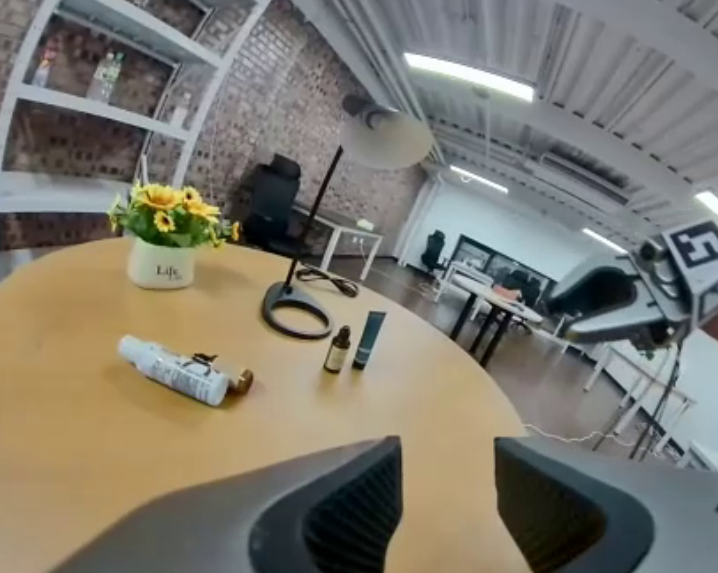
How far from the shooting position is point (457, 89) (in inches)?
106.17

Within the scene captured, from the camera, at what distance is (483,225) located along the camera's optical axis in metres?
4.67

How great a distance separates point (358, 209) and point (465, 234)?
210.5cm

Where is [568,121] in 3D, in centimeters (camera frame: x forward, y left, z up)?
(205.5, -212.2, 190.0)

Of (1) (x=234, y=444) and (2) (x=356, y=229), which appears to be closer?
(1) (x=234, y=444)

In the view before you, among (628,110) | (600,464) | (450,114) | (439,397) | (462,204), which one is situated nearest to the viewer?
(600,464)

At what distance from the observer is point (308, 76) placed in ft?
8.02

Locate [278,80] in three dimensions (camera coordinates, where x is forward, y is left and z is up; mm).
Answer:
(2224, 851, 1873)

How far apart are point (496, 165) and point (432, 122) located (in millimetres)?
1356

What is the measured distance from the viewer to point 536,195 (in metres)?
4.07

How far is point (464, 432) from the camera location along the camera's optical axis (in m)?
0.38

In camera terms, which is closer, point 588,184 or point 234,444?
point 234,444

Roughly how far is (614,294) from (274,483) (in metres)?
0.33

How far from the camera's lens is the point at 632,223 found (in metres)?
2.88

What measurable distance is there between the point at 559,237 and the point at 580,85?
311.9 cm

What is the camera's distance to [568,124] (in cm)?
206.5

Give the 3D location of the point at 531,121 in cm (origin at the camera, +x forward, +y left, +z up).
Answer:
(226.5, -175.3, 189.3)

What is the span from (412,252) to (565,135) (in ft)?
11.75

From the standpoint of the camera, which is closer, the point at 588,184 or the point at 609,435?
the point at 609,435

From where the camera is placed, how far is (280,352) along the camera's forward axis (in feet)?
1.47

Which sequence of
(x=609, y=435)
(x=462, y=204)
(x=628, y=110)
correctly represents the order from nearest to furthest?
1. (x=628, y=110)
2. (x=609, y=435)
3. (x=462, y=204)

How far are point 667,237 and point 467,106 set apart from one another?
13.479 ft

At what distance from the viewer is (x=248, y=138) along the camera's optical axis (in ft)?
7.71
